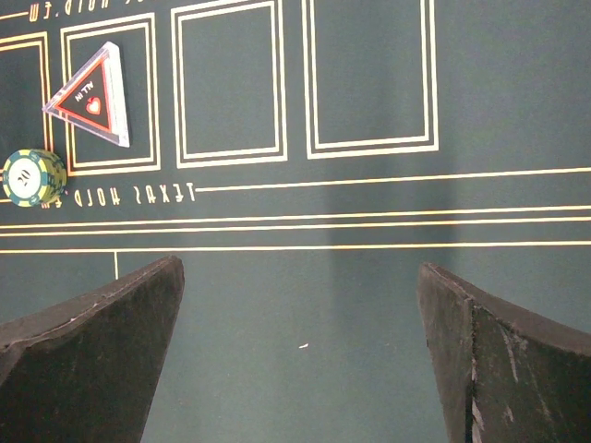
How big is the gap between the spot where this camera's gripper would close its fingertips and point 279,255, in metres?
0.106

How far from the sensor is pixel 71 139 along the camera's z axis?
29.6cm

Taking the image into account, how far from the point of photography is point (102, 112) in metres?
0.276

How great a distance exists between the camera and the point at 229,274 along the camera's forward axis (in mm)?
265

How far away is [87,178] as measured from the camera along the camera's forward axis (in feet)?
0.964

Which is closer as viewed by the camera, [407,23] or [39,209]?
[407,23]

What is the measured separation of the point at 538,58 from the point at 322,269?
0.561 feet

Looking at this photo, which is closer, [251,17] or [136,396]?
[136,396]

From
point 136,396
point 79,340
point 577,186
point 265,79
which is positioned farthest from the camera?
point 265,79

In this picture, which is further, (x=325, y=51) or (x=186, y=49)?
(x=186, y=49)

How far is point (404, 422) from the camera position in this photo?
0.237 metres

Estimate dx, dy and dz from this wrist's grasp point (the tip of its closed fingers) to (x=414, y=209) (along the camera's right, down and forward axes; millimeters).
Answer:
(69, -24, 81)

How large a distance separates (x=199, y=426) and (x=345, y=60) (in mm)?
261

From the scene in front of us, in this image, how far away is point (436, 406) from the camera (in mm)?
232

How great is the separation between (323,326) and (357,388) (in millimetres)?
43

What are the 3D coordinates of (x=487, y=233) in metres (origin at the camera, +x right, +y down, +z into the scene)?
(0.109, 0.007, 0.220)

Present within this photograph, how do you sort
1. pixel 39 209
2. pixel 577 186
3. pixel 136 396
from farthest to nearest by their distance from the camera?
pixel 39 209
pixel 577 186
pixel 136 396

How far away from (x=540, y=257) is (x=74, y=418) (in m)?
0.223

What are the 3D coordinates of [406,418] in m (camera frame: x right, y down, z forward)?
(0.068, 0.120, 0.237)

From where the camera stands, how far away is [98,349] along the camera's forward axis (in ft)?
0.310

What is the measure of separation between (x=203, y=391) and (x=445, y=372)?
0.679 ft

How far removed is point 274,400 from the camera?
26.0 centimetres

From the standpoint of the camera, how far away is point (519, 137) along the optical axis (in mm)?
213

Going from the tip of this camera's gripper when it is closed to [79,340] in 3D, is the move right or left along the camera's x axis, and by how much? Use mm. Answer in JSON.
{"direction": "left", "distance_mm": 48}

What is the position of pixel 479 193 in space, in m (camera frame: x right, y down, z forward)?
(0.105, -0.016, 0.220)

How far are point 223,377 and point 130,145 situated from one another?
0.568ft

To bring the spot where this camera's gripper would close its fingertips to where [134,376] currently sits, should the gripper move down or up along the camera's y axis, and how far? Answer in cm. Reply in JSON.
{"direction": "down", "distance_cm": 2.6}
